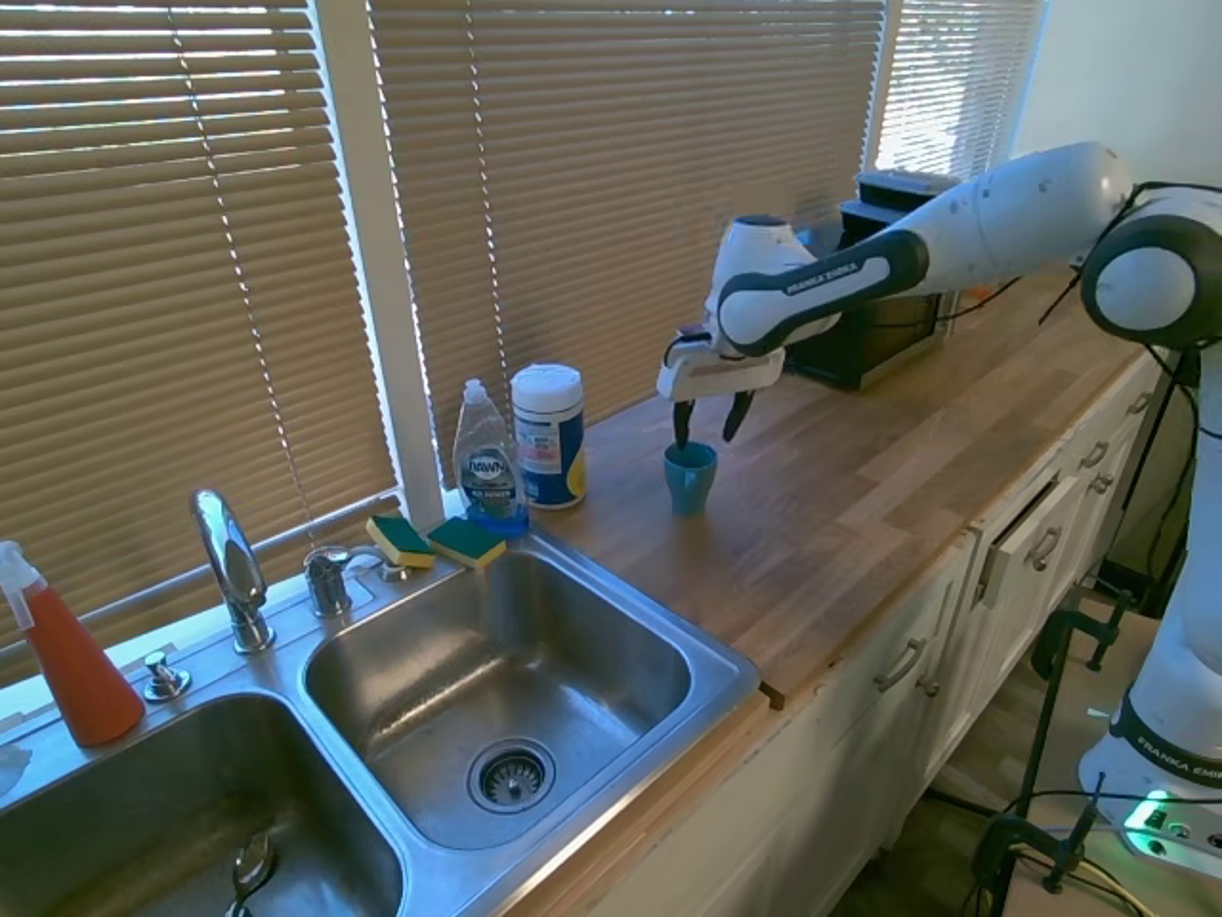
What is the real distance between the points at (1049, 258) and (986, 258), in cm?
5.4
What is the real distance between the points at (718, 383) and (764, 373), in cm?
8.2
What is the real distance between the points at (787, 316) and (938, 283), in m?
0.157
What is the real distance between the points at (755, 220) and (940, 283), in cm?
26.6
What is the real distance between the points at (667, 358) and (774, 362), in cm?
18.1
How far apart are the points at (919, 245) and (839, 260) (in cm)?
8.0
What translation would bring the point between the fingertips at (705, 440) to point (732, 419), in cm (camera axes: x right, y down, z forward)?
4.0, -3.2, -0.4
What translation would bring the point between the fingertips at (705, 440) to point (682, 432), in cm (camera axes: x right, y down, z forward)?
-3.9, -1.0, -4.7
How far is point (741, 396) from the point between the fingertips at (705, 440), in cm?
8.8
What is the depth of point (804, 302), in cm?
84.2
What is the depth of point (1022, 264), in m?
0.738
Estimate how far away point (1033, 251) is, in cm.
72.0
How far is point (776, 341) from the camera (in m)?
0.883
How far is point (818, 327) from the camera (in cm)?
94.4
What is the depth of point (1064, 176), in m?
0.681
